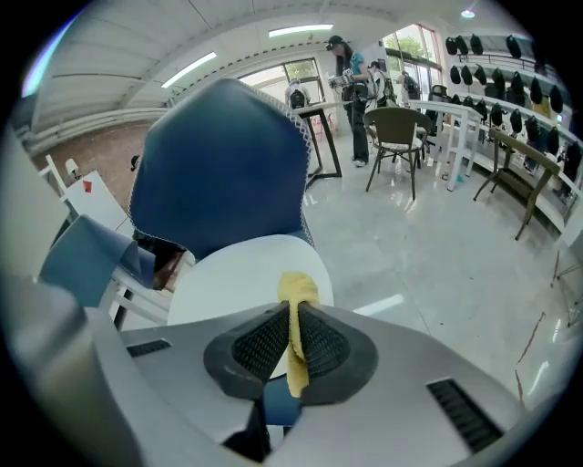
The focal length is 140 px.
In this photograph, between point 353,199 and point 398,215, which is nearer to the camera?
point 398,215

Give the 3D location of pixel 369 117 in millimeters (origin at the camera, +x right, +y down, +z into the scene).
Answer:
(555, -861, 743)

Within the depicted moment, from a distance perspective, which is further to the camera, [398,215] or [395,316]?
[398,215]

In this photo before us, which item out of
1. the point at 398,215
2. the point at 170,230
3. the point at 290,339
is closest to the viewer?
the point at 290,339

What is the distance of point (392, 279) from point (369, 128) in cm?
112.2

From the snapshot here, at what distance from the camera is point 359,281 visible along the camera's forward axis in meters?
0.63

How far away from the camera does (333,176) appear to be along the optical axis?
1504mm

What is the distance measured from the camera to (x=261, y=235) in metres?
0.35

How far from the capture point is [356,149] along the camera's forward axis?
5.154 feet

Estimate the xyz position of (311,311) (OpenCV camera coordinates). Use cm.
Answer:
(1.3, 5.4, 8.9)

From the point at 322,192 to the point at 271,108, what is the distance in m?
1.20

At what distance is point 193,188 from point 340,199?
3.667 ft

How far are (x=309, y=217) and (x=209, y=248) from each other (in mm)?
832

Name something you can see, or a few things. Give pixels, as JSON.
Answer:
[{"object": "cloth", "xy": [296, 295]}]

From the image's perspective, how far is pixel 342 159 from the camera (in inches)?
73.76

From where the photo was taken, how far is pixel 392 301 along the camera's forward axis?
1.678 feet

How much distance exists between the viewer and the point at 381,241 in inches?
29.42

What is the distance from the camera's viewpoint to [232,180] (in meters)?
0.25
